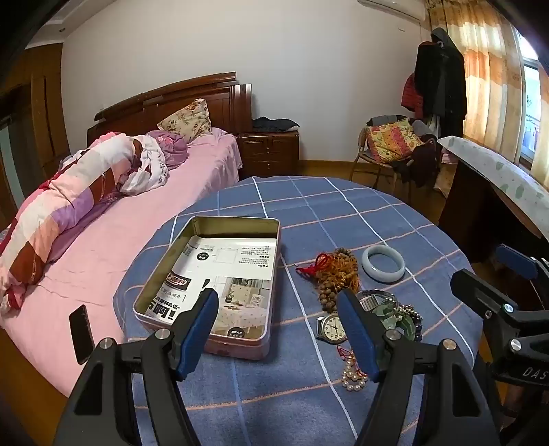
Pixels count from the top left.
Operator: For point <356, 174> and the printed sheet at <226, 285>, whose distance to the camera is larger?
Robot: point <356, 174>
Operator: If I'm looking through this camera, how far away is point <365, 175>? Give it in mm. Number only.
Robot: 1984
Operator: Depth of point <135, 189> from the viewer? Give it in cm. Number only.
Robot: 84.0
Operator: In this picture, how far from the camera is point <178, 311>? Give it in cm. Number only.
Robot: 23.0
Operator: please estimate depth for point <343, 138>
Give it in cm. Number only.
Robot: 202.4
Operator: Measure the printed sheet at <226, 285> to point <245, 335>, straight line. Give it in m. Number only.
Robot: 0.080
